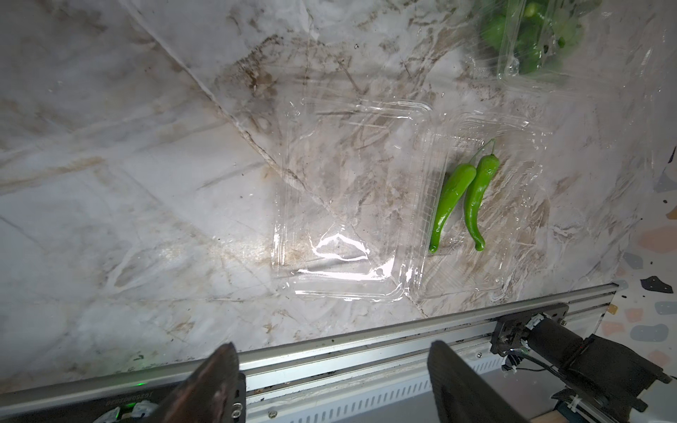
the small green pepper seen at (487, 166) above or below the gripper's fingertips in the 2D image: Above.
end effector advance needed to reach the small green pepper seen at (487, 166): 199 millimeters.
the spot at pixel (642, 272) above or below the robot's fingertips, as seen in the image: Above.
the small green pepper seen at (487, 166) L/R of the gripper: Right.
